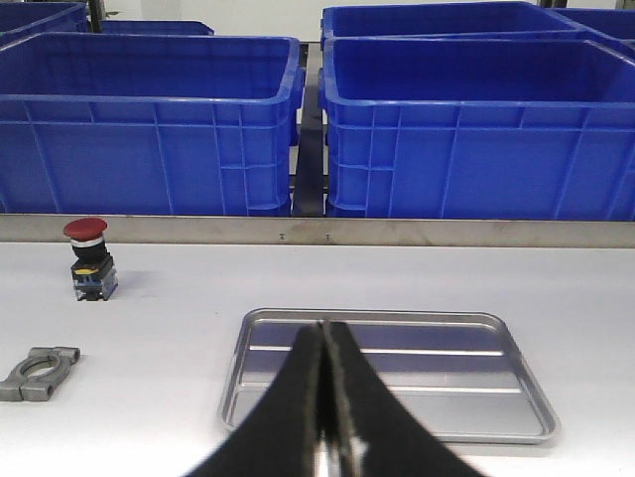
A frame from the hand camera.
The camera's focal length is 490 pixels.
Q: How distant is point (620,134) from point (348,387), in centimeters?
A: Around 57.6 cm.
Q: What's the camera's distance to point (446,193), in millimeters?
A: Approximately 585 mm.
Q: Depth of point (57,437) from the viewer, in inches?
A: Depth: 13.3 in.
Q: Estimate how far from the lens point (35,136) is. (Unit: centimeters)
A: Maybe 55.2 cm.
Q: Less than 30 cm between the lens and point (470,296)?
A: no
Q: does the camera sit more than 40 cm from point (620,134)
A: yes
